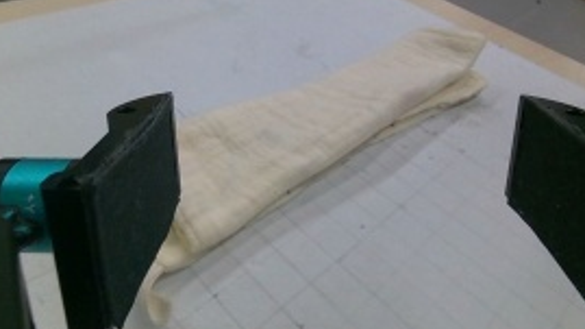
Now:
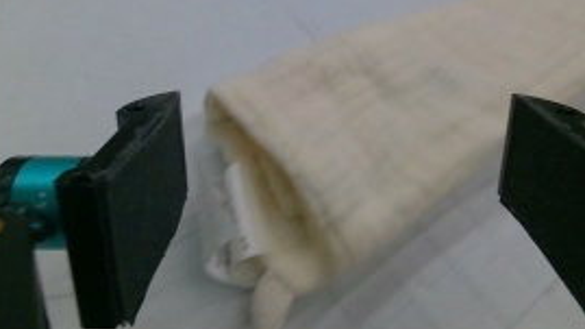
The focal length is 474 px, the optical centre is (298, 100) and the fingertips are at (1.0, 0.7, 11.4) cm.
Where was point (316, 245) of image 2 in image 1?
[178, 235]
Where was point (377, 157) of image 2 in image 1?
[222, 185]
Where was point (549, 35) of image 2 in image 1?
[343, 105]
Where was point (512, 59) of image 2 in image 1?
[315, 121]
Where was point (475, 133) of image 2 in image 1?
[286, 165]
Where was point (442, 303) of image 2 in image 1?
[267, 272]
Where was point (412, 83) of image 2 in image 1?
[248, 140]
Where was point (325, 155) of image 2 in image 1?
[185, 183]
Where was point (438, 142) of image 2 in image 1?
[262, 173]
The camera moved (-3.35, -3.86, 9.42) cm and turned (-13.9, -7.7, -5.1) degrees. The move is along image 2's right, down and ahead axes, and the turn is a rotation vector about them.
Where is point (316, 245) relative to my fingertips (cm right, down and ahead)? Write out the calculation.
In image 1: (178, 235)
Lens distortion: small
Without the rotation = (178, 235) rotated by (13.9, 7.7, 5.1) degrees = (241, 107)
Disparity in y = 107 − 245 = -138 px
Pixels from centre = 107 − 100 = 7 px
Depth = (focal length × move down − pixels from centre × move ahead) ÷ disparity = (474 × (-3.86) − 7 × 9.42) ÷ (-138) = (-1829.64 − 65.94) ÷ (-138) = -1895.58 ÷ (-138) = 13.7 cm
Right of the camera = (x − centre x) × depth ÷ focal length = (316 − 298) × 13.7 ÷ 474 = 0.5 cm
Down from the camera = (y − centre y) × depth ÷ focal length = (245 − 100) × 13.7 ÷ 474 = 4.2 cm
From the fingertips = (right, down, depth) − fingertips = (0.5, 4.2, 13.7) − (1.0, 0.7, 11.4) = (-0.5, 3.5, 2.3) cm
If I closed now, would that point be between the fingertips? no
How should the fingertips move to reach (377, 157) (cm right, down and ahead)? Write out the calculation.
In image 1: (222, 185)
Lens distortion: small
Without the rotation = (222, 185) rotated by (13.9, 7.7, 5.1) degrees = (285, 65)
Disparity in x = 285 − 377 = -92 px
Pixels from centre = 285 − 298 = -13 px
Depth = (focal length × move right − pixels from centre × move ahead) ÷ disparity = (474 × (-3.35) − (-13) × 9.42) ÷ (-92) = (-1587.9 − (-122.46)) ÷ (-92) = -1465.44 ÷ (-92) = 15.9 cm
Right of the camera = (x − centre x) × depth ÷ focal length = (377 − 298) × 15.9 ÷ 474 = 2.7 cm
Down from the camera = (y − centre y) × depth ÷ focal length = (157 − 100) × 15.9 ÷ 474 = 1.9 cm
From the fingertips = (right, down, depth) − fingertips = (2.7, 1.9, 15.9) − (1.0, 0.7, 11.4) = (1.7, 1.2, 4.5) cm
If I closed now, would that point be between the fingertips? no
